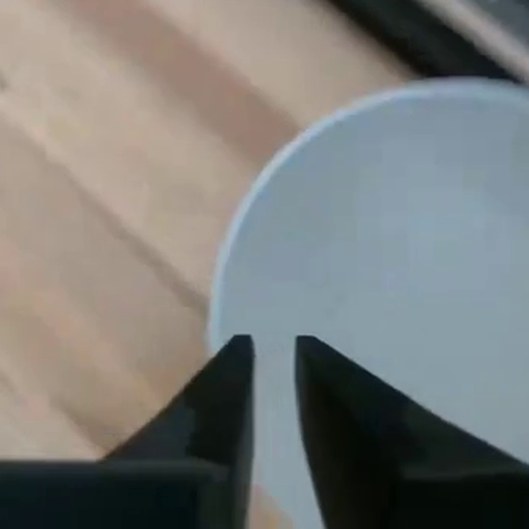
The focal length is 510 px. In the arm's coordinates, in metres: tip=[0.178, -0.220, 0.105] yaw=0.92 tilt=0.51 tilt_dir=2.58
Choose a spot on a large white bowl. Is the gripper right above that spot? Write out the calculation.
Large white bowl: at (458, 240)
Spot straight below the gripper: (261, 349)
Error right in the image ≈ 0.068 m
Error up in the image ≈ 0.038 m
Image right, in the arm's axes = (cos(yaw), sin(yaw)) = (cos(0.92), sin(0.92)) = (0.606, 0.796)
Image up, in the arm's axes = (-sin(yaw), cos(yaw)) = (-0.796, 0.606)
Move = error right × image right + error up × image up = 0.068 × (0.606, 0.796) + 0.038 × (-0.796, 0.606) = (0.011, 0.077) m
Target = tip + move = (0.178, -0.220) + (0.011, 0.077) = (0.189, -0.143) m
Length of the move = √(0.011² + 0.077²) = 0.078 m
Lined up (within 0.02 m)? 0.078 ≥ 0.02, so no
